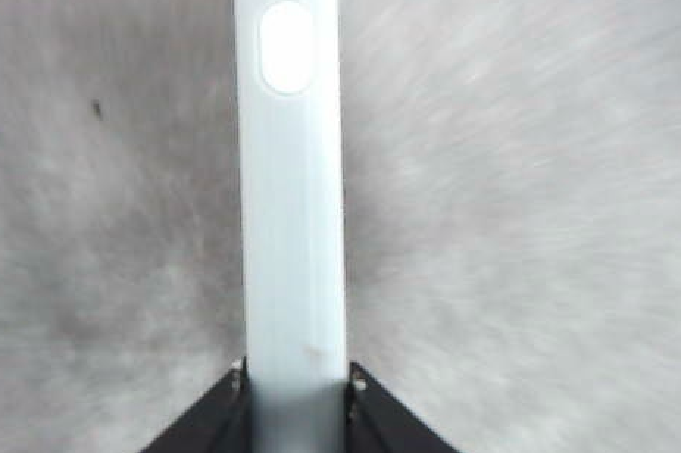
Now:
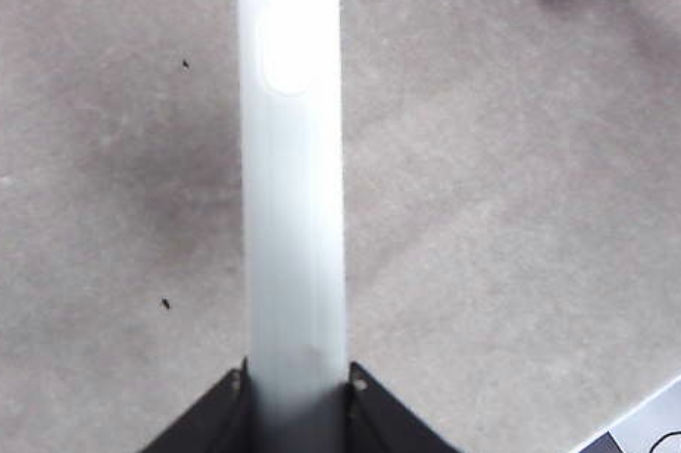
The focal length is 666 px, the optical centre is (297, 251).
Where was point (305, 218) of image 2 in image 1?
moved
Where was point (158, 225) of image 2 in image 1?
[9, 398]
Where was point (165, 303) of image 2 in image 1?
out of view
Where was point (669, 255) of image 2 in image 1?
out of view
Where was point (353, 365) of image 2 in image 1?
on the gripper
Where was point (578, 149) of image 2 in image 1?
out of view
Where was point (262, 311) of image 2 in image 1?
moved
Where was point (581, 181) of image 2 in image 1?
out of view
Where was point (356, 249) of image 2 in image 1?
out of view
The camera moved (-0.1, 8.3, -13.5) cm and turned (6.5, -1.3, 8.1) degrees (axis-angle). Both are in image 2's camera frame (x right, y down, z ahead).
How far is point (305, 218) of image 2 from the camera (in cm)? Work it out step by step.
Same point in image 1: it moved, so can't triangulate
Depth: about 11.5 cm
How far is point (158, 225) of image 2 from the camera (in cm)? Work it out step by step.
Same point in image 1: (9, 398)
Lens distortion: small
With the camera's turn undone = (9, 398) rotated by (-6.5, 1.3, -8.1) degrees = (46, 517)
Shift in y = 517 - 225 = 292 px
Pixels from centre = 517 - 251 = 266 px
Depth = (focal length * move down - pixels from centre * move ahead) / shift = (666 * 8.3 - 266 * (-13.5)) / 292 = (5527.8 - (-3591)) / 292 = 9118.8 / 292 = 31.2 cm
